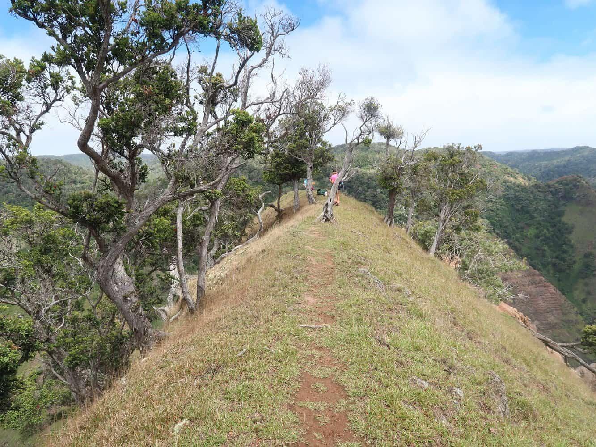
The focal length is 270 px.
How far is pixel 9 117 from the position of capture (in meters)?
7.43

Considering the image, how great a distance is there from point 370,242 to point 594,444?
1051cm

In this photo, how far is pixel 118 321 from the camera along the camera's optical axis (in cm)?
1947

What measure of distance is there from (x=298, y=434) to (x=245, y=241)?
2384cm

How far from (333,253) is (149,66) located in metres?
9.73

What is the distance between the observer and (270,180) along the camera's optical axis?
27.4m

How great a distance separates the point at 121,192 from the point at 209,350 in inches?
247

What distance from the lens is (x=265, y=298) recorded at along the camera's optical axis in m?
8.88

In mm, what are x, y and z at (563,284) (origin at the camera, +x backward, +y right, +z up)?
(-63563, 64830, -14778)

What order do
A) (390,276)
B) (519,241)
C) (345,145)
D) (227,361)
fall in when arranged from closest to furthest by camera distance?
1. (227,361)
2. (390,276)
3. (345,145)
4. (519,241)

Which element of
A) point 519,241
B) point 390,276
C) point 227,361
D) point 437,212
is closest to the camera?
point 227,361

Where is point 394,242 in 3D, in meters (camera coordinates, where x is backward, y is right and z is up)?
(-18.15, 6.60, -1.26)

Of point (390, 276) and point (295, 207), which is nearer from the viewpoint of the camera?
point (390, 276)

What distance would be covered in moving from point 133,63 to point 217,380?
8198 millimetres

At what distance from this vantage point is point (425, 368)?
5.93 metres

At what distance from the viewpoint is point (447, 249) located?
2789 cm

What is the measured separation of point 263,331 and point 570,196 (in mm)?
105062

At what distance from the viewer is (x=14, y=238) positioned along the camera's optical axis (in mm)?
10886

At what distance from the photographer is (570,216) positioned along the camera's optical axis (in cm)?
7236

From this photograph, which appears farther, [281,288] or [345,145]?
[345,145]

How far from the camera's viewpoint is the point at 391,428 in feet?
14.7

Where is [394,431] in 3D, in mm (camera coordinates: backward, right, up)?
(-4426, 1616, -3449)

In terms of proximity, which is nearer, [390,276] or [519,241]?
[390,276]
